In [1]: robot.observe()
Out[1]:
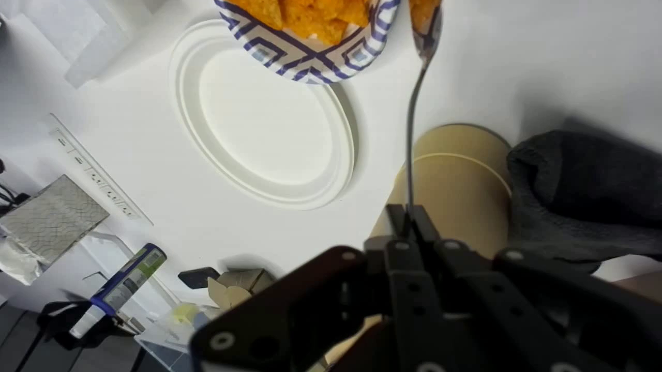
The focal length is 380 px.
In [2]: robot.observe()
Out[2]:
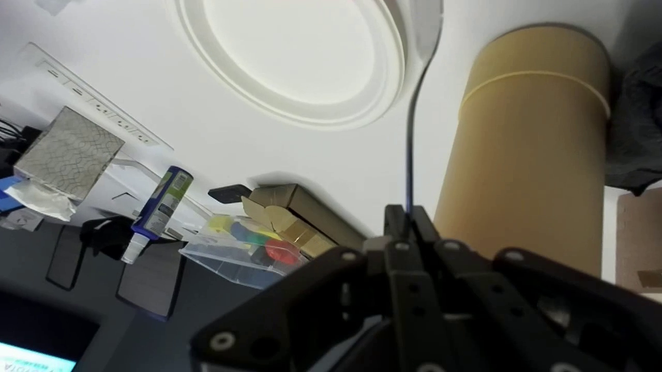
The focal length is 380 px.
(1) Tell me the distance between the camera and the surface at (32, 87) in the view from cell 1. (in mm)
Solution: Estimated at 557 mm.
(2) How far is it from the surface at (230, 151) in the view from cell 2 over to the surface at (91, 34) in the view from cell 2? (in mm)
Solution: Somewhere around 226 mm.
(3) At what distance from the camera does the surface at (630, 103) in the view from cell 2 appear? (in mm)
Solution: Roughly 196 mm from the viewpoint.
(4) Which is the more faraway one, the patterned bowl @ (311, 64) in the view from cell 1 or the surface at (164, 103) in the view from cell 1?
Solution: It's the surface at (164, 103) in the view from cell 1.
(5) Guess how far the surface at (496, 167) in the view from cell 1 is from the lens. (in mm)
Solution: I'd say 278 mm.
